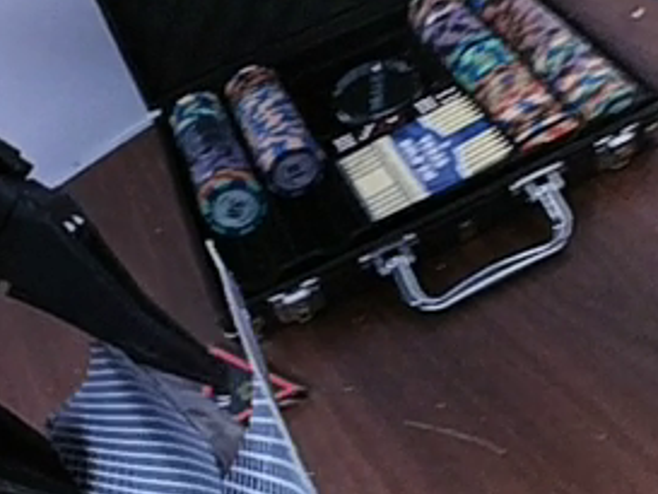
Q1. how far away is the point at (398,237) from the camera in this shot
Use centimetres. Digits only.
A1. 44.5

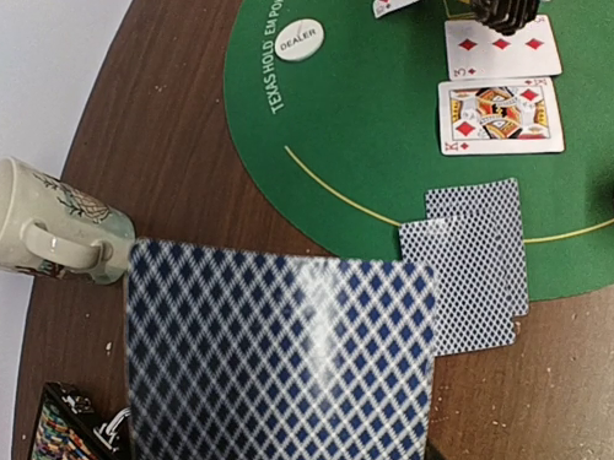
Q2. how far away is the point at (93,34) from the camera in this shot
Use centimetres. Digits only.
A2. 47.8

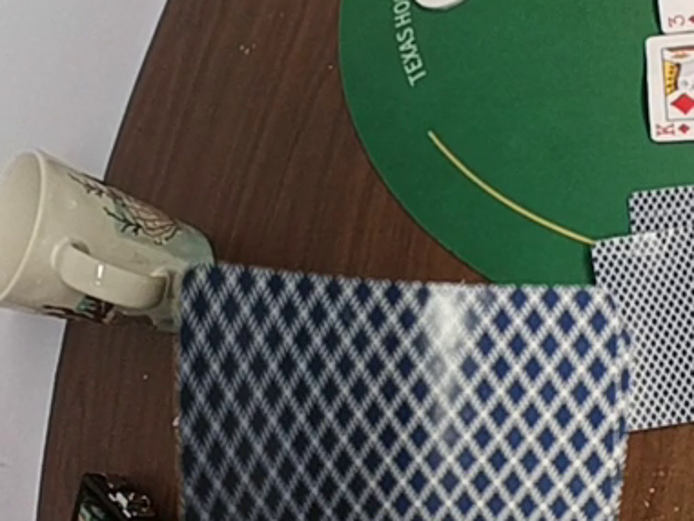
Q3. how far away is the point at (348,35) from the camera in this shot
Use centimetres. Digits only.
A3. 38.6

